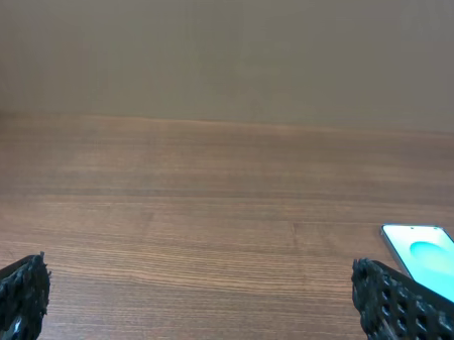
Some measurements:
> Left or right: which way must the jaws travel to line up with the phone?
right
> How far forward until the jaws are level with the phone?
~18.4 centimetres
